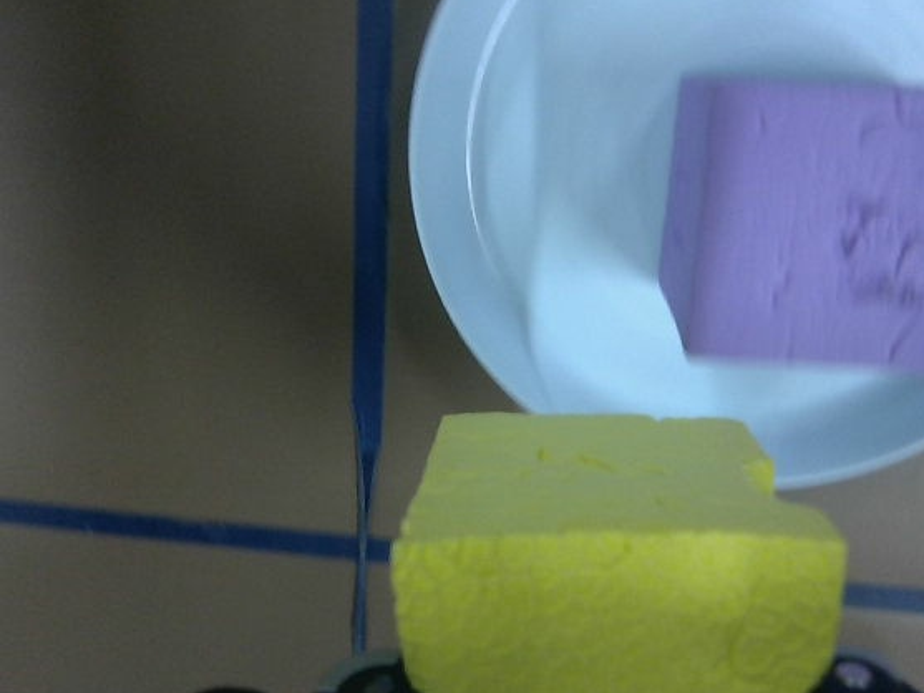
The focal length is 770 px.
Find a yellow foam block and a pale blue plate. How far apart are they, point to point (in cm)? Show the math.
Yellow foam block: at (617, 576), depth: about 10.5 cm
Pale blue plate: at (496, 226), depth: about 23.1 cm
Gap in the image plane: about 6.8 cm
Depth gap = 23.1 - 10.5 = 12.6 cm
Distance = sqrt(gap in the image plane^2 + depth gap^2) = sqrt(6.8^2 + 12.6^2) = 14.3 cm
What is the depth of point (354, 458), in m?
0.259
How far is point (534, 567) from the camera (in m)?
0.104
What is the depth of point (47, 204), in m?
0.237
